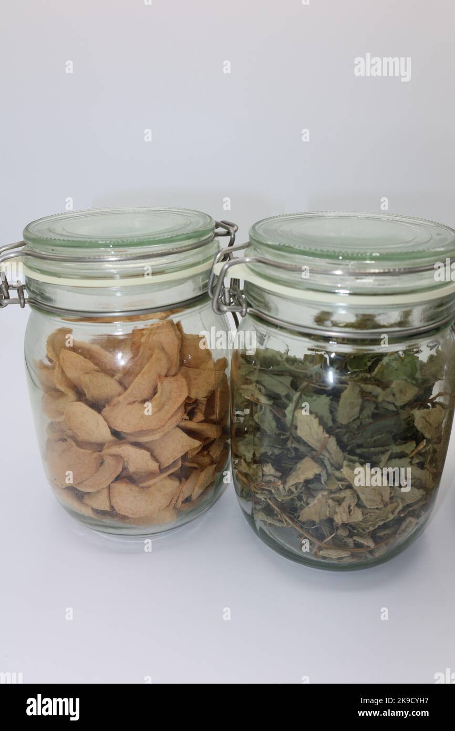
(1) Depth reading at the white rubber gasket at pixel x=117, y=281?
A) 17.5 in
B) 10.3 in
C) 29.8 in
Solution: A
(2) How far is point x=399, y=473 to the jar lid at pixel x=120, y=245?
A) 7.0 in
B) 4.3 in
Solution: A
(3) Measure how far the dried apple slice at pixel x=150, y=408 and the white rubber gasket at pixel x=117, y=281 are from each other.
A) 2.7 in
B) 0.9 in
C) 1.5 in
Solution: A
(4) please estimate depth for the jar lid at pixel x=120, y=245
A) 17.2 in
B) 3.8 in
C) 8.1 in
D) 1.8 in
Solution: A
